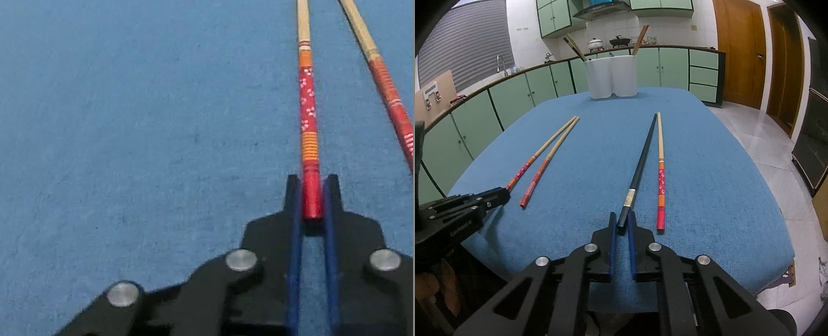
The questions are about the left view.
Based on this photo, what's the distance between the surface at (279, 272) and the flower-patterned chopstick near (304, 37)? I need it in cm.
I get 12.5 centimeters.
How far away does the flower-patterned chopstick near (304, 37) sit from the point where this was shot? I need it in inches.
It's roughly 6.7 inches from the lens.
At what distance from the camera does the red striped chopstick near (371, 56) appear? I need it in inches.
About 6.2 inches.
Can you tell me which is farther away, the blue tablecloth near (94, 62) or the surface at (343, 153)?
The blue tablecloth near (94, 62) is further away.
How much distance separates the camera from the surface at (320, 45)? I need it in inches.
Looks like 6.7 inches.
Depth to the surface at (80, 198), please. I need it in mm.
Its depth is about 145 millimeters.
